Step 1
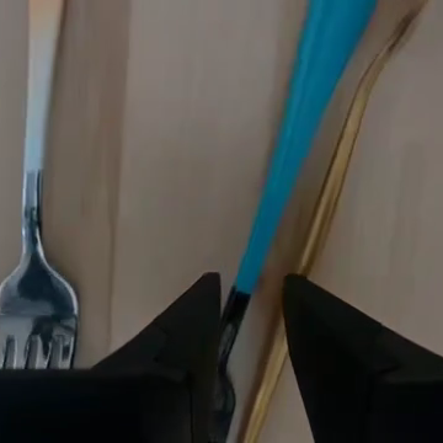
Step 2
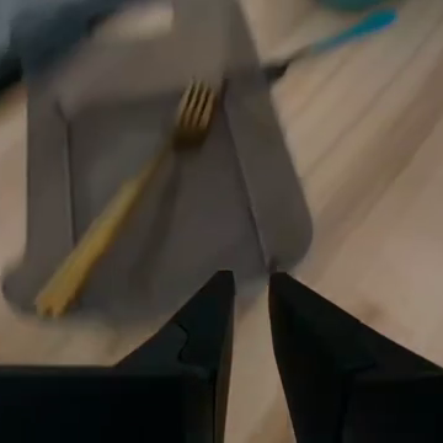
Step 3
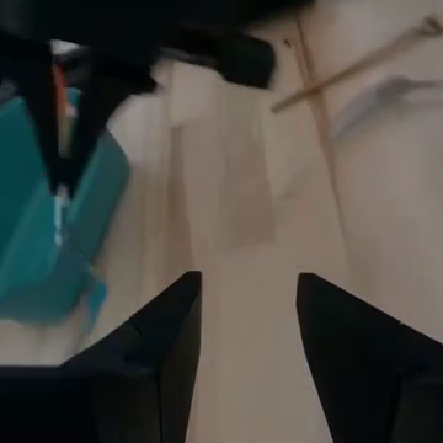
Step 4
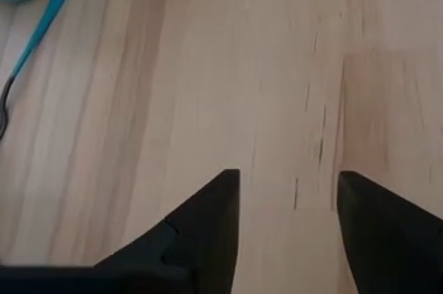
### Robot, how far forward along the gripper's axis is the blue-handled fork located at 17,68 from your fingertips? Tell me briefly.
Roughly 183 mm ahead of the tips.

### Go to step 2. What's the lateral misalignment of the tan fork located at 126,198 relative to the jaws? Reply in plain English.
62 mm left to line up with the tan fork located at 126,198.

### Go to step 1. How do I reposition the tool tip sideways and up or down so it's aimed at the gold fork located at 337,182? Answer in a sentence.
Correction is 29 mm right and 23 mm up.

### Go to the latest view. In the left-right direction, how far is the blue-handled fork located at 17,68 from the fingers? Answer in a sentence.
I'd say 180 mm left.

